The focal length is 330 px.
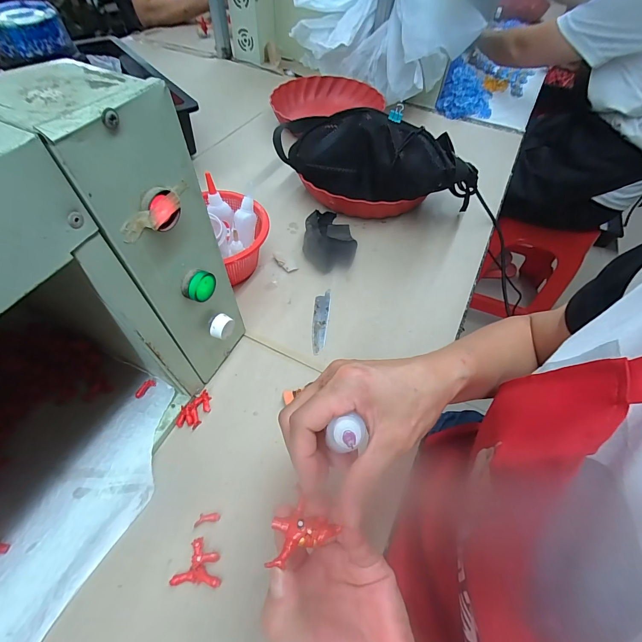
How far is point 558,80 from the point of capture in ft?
4.198

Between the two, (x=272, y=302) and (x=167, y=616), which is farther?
(x=272, y=302)

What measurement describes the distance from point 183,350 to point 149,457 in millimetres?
114

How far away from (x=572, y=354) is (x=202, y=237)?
29.8cm

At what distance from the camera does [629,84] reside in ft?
2.299

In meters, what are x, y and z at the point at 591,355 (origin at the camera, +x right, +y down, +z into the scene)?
(0.174, 0.022, 0.215)

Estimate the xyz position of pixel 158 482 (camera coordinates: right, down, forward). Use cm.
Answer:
(-16.0, 16.0, 33.0)

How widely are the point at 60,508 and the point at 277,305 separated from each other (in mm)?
306

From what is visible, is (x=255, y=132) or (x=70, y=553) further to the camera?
(x=255, y=132)

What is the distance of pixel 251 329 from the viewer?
1.433 ft

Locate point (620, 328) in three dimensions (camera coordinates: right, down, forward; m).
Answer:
(0.185, 0.004, 0.207)

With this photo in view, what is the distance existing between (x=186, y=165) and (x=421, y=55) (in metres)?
0.653

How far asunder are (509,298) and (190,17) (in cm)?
141.4

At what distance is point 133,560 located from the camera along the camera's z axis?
0.296m

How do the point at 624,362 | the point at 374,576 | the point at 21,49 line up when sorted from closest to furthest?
the point at 624,362 < the point at 374,576 < the point at 21,49

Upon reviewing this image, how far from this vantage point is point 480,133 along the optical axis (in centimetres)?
76.2

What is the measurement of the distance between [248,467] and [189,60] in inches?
43.39

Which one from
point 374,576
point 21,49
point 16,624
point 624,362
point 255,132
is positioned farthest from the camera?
point 255,132

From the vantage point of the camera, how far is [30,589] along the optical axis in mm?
271

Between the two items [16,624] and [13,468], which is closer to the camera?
[16,624]

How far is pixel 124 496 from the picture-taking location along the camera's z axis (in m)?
0.318

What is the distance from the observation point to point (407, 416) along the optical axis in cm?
20.7

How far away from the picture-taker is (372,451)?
0.663 feet
